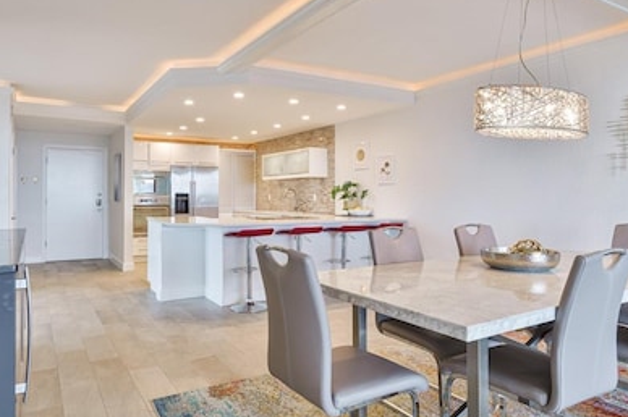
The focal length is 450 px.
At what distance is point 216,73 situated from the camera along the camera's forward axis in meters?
4.35

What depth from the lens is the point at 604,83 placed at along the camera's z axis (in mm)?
3873

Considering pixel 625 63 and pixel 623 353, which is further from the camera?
pixel 625 63

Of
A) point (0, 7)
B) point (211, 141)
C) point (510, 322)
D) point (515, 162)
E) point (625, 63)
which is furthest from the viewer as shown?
point (211, 141)

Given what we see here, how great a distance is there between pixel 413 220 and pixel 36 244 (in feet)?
19.7

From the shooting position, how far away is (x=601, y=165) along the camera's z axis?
3.89m

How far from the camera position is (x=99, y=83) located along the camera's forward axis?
494cm

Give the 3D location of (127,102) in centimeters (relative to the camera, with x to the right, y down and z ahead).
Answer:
(-260, -147, 598)

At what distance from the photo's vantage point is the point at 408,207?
5.68 metres

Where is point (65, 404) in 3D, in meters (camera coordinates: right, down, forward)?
(-1.42, 1.11, 2.49)

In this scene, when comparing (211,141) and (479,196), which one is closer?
(479,196)

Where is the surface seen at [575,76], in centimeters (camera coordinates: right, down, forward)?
(225, -116, 404)

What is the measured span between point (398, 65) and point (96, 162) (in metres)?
5.69

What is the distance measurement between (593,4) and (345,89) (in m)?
2.39

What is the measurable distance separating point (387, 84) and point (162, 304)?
3.55 meters

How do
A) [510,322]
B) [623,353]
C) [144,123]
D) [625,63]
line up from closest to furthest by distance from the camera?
1. [510,322]
2. [623,353]
3. [625,63]
4. [144,123]

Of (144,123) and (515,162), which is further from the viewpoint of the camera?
(144,123)

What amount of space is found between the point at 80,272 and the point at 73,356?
3.62 m

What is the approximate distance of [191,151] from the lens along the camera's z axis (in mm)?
7965

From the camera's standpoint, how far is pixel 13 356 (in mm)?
1665

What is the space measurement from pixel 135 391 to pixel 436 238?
12.2ft

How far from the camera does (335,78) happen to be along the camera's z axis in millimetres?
4919

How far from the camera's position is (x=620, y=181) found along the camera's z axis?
3.79 m
